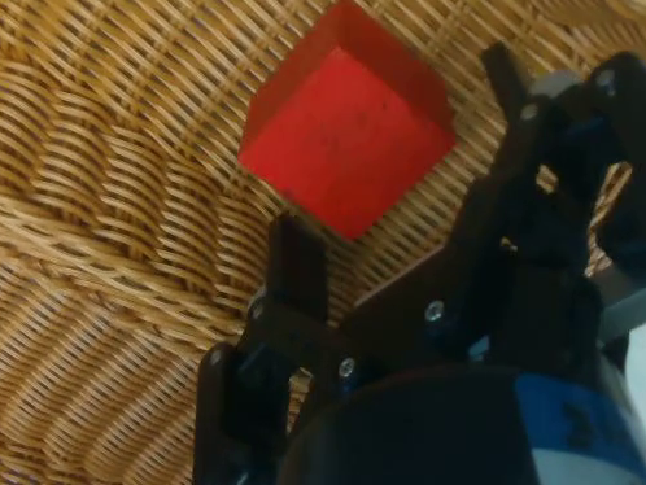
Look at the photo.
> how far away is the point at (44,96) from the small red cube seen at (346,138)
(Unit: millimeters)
118 mm
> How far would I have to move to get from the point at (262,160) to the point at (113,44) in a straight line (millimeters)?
80 mm
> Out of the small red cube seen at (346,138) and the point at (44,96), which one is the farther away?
the point at (44,96)
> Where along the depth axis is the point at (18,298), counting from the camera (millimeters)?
355 mm
